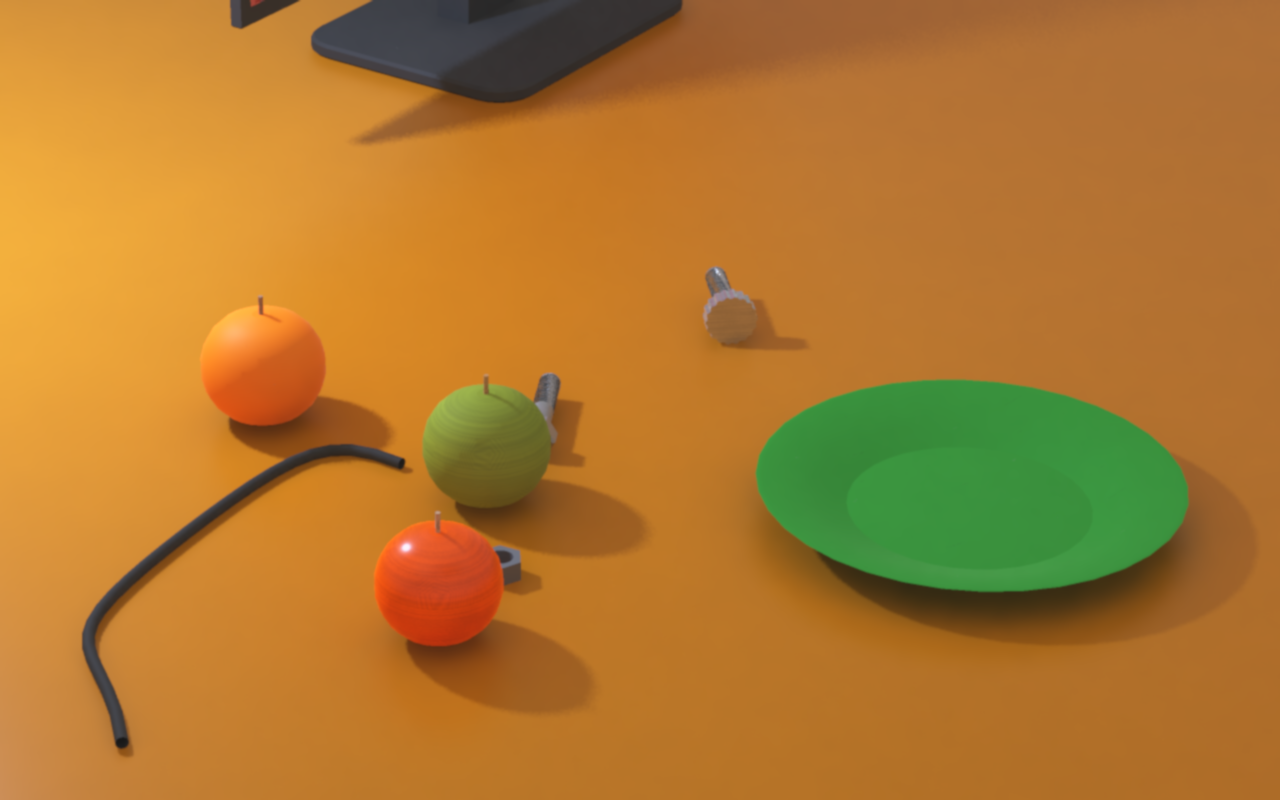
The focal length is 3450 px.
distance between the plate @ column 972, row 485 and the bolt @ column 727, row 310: 0.20 meters.
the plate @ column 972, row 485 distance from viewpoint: 1.74 meters.
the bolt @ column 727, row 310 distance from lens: 1.87 meters.
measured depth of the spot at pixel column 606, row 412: 1.81 meters.
